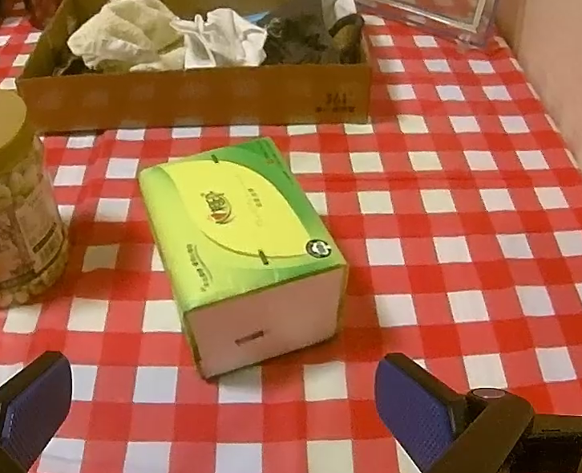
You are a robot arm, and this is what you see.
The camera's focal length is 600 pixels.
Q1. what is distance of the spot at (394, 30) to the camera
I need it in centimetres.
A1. 70.0

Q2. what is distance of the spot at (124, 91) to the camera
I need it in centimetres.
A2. 52.8

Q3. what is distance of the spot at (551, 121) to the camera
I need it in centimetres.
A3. 57.9

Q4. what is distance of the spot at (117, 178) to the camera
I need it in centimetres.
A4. 51.2

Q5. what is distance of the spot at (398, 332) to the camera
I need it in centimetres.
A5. 40.6

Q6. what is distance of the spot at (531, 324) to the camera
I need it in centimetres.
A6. 40.9

